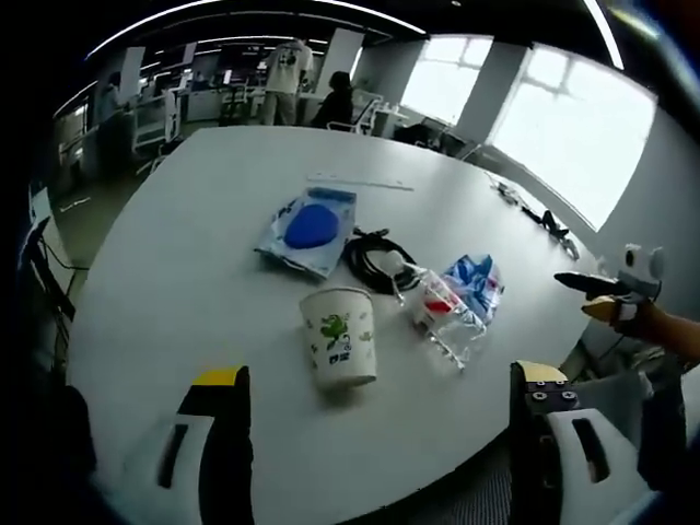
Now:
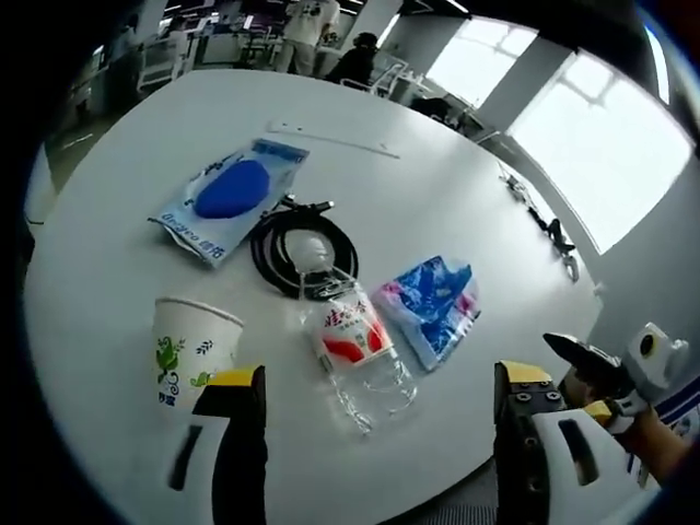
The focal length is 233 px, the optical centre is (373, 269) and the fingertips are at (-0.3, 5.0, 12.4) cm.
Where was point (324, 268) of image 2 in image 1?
[405, 269]
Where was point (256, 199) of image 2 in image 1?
[333, 232]
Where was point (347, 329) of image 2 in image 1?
[438, 294]
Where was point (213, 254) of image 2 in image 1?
[321, 271]
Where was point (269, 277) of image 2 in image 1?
[368, 281]
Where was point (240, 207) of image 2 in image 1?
[324, 238]
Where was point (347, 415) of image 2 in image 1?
[446, 357]
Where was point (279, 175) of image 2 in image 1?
[342, 213]
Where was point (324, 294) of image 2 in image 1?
[411, 285]
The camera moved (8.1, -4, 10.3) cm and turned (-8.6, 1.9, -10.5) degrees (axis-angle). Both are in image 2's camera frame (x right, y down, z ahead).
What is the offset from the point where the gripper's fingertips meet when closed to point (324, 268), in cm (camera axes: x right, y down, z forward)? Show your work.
Same point in image 1: (405, 269)
Lens distortion: small
With the camera's turn undone = (405, 269) rotated by (8.6, -1.9, 10.5) degrees = (400, 239)
Disparity in x = 400 - 324 = 76 px
Pixels from centre = 400 - 373 = 27 px
Depth = (focal length * move right - pixels from centre * move ahead) / disparity = (233 * 8.1 - 27 * 10.3) / 76 = (1887.3 - 278.1) / 76 = 1609.2 / 76 = 21.2 cm
Right of the camera = (x - centre x) * depth / focal length = (324 - 373) * 21.2 / 233 = -4.5 cm
Down from the camera = (y - centre y) * depth / focal length = (268 - 269) * 21.2 / 233 = -0.1 cm
From the fingertips = (right, down, depth) - fingertips = (-4.5, -0.1, 21.2) - (-0.3, 5.0, 12.4) = (-4.2, -5.1, 8.8) cm
Between the fingers? no
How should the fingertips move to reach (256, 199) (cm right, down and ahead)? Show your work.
Same point in image 1: (333, 232)
Lens distortion: too large to triangulate
Estimated depth ~ 23.6 cm
Right of the camera ~ -13.5 cm
Down from the camera ~ -8.1 cm
From the fingertips = (right, down, depth) - fingertips = (-13.5, -8.1, 23.6) - (-0.3, 5.0, 12.4) = (-13.2, -13.1, 11.2) cm
Between the fingers? no
